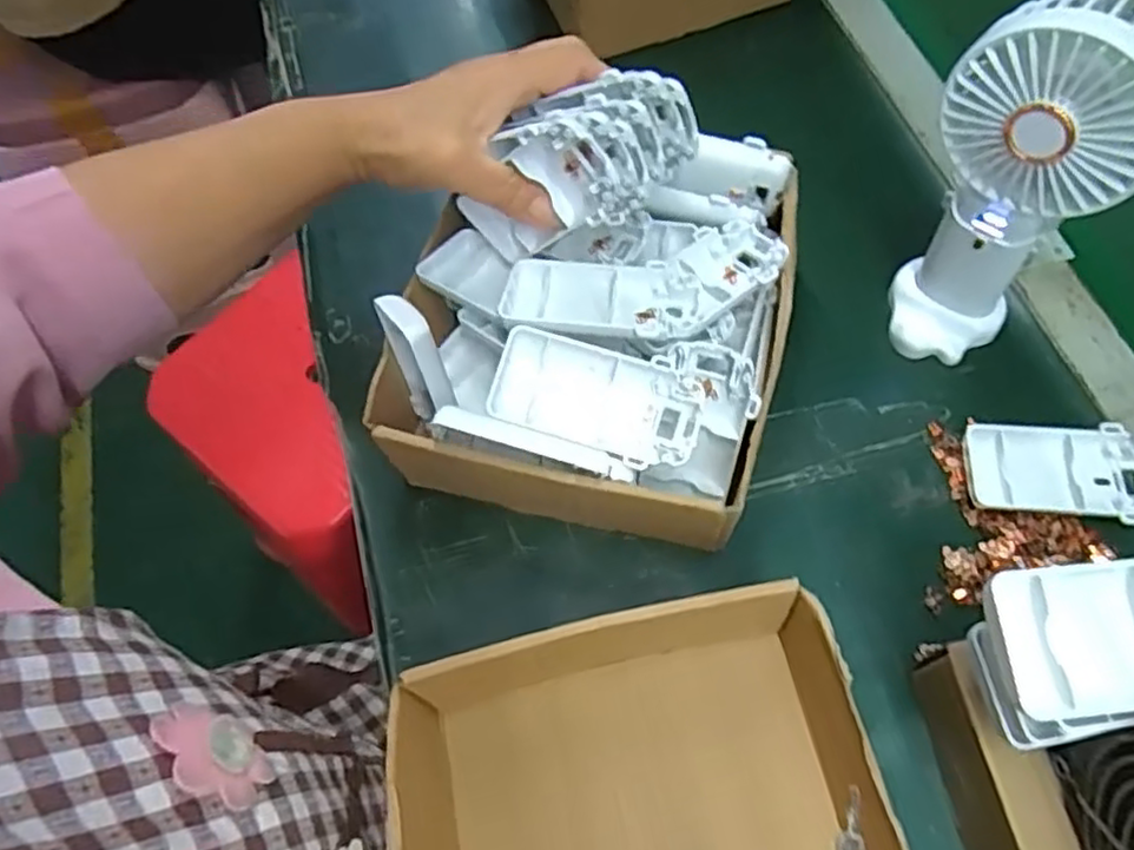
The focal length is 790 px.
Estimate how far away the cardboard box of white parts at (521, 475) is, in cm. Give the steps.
Endpoints: (378, 360), (784, 360)
True size ~ 21.5 cm
Size in the image = 784 - 378 = 406 px
Depth = focal length * true size / size in the image = 790 * 21.5 / 406 = 41.8 cm
